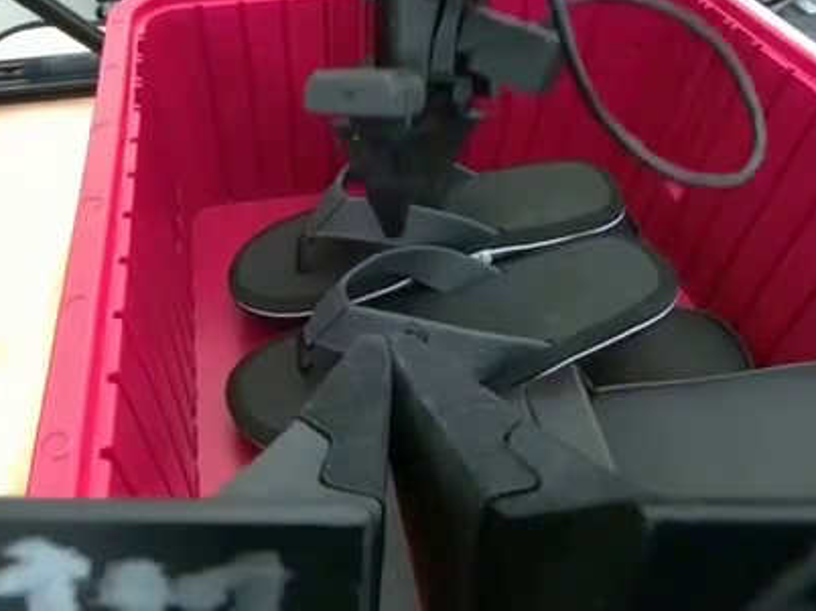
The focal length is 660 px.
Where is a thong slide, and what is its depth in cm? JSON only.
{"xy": [522, 208], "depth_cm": 46.0}
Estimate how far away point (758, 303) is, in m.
0.441
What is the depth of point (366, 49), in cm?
52.6
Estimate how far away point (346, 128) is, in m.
0.367
